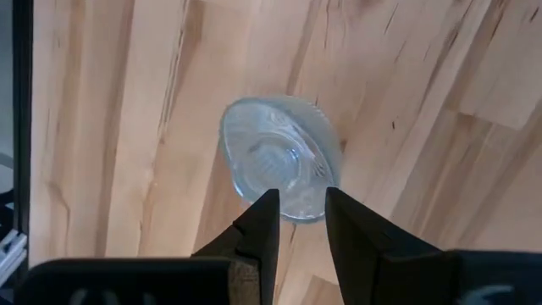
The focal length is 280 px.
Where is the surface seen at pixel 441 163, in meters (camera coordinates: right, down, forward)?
(0.102, 0.007, 0.169)

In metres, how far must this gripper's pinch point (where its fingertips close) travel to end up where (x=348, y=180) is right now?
0.09

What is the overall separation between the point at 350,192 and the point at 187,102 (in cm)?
13.5

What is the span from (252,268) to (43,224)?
1.076 ft

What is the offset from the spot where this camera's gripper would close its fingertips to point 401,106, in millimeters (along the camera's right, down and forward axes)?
(67, -47, 58)

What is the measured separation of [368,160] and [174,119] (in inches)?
5.73

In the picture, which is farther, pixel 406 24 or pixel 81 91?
pixel 81 91

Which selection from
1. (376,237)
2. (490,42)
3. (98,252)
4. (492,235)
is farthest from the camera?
(98,252)

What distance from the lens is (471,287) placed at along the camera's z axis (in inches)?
1.40

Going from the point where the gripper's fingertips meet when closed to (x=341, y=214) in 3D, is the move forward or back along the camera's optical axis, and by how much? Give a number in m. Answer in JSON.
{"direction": "back", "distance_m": 0.026}

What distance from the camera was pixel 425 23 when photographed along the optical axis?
155 millimetres

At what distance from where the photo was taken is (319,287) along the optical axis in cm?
21.0

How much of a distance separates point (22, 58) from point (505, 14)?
35.5cm

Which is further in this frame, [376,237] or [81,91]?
[81,91]

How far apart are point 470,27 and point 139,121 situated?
233 millimetres

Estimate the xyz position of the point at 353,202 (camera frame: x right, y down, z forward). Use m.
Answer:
(0.026, 0.016, 0.091)

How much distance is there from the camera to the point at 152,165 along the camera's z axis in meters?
0.23

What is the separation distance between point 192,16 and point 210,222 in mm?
155

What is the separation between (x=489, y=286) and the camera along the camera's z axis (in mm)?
35

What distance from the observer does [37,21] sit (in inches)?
8.89

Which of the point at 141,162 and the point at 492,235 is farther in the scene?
the point at 141,162

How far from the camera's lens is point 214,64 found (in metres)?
0.19

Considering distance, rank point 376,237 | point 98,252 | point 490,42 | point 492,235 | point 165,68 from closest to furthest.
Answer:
point 376,237
point 490,42
point 492,235
point 165,68
point 98,252

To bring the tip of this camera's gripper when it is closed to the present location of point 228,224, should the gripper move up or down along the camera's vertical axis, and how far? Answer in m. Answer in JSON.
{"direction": "down", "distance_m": 0.040}

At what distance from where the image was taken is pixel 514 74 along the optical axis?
14.9 cm

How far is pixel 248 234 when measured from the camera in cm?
6.9

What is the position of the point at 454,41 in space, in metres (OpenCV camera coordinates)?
(0.101, -0.063, 0.153)
